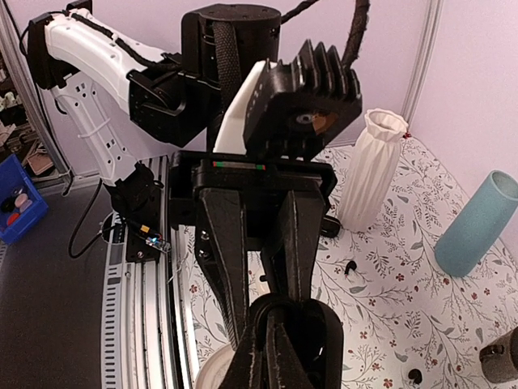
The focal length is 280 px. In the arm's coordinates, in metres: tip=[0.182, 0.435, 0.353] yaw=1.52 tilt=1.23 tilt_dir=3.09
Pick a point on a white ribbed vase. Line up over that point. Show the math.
White ribbed vase: pixel (376, 151)
Where the gripper would land: below the picture
Error right in the picture ≈ 0.177 m
Error up in the picture ≈ 0.288 m
Picture right, in the arm's axes = (cos(yaw), sin(yaw)) = (cos(1.52), sin(1.52)) = (0.051, 0.999)
Picture up, in the arm's axes = (-sin(yaw), cos(yaw)) = (-0.999, 0.051)
Move = error right · picture right + error up · picture up = 0.177 · (0.051, 0.999) + 0.288 · (-0.999, 0.051) = (-0.279, 0.192) m
Target = tip + move = (0.182, 0.435) + (-0.279, 0.192) = (-0.097, 0.627) m
Distance to move = √((-0.279)² + 0.192²) = 0.339 m
Lined up before the move (within 0.02 m)? 0.339 ≥ 0.02, so no
